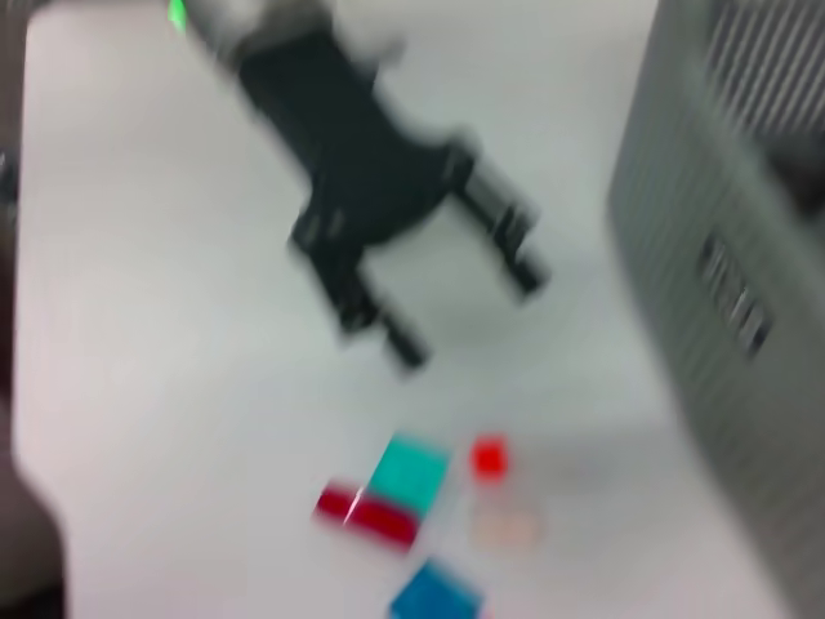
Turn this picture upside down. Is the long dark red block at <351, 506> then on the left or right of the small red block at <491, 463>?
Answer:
right
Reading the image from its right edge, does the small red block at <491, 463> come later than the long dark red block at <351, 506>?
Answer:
no
